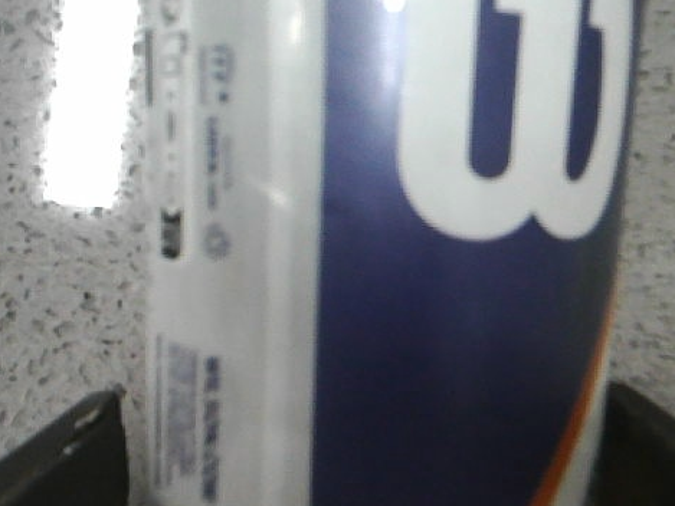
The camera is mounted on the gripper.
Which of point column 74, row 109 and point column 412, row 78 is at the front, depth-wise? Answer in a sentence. Between point column 412, row 78 and point column 74, row 109, the nearer to the camera turns out to be point column 412, row 78.
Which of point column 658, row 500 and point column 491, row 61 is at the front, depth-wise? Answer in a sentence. Between point column 491, row 61 and point column 658, row 500, the nearer to the camera turns out to be point column 491, row 61.
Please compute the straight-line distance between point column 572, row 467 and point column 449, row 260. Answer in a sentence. From point column 572, row 467 to point column 449, row 260 it is 3.4 centimetres.
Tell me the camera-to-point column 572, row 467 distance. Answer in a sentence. The camera sees point column 572, row 467 at a depth of 9.0 centimetres.
